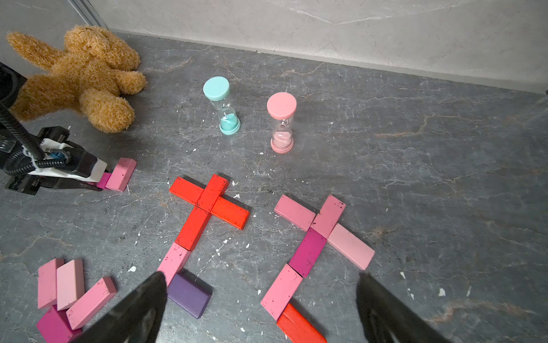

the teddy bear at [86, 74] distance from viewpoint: 16.3 inches
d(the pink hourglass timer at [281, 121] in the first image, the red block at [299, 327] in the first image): 10.2 inches
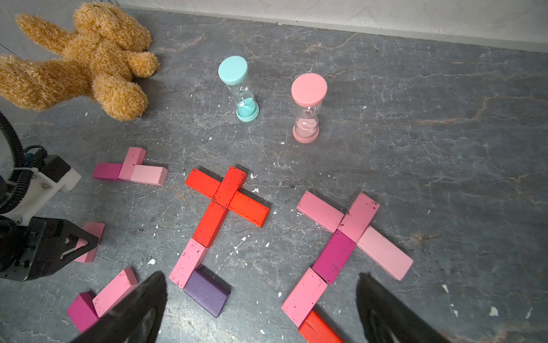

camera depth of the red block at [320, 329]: 9.1 inches
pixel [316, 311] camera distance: 9.7 inches
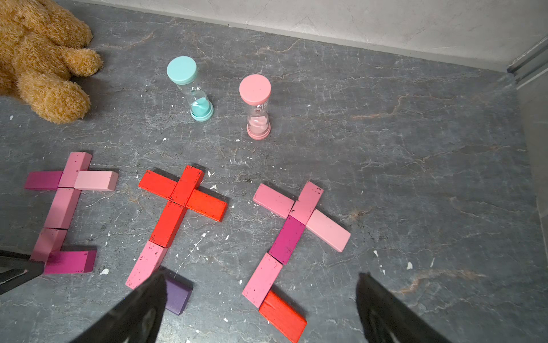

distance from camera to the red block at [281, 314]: 10.0 inches
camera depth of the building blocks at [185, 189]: 12.1 inches
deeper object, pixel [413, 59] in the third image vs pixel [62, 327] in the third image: pixel [413, 59] in the third image
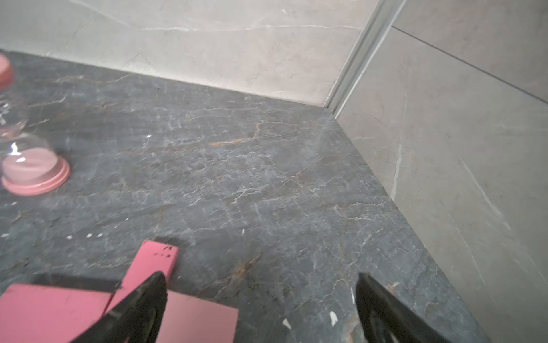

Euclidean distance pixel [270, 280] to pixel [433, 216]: 12.1 inches
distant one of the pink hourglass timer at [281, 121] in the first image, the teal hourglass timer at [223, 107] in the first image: the teal hourglass timer
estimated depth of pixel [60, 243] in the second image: 10.2 inches
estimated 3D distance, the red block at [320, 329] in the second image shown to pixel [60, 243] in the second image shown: 14.0 inches
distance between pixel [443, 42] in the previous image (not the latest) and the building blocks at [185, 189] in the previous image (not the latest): 22.5 inches
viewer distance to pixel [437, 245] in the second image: 9.7 inches
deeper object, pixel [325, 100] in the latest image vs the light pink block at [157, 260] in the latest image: pixel [325, 100] in the latest image
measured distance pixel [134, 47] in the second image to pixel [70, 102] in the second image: 8.0 inches
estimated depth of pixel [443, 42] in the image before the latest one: 15.5 inches
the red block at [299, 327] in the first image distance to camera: 9.6 inches
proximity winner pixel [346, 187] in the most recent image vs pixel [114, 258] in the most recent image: pixel [114, 258] in the most recent image
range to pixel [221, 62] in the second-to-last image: 16.2 inches
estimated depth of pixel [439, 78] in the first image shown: 15.7 inches
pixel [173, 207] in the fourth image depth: 8.0 inches
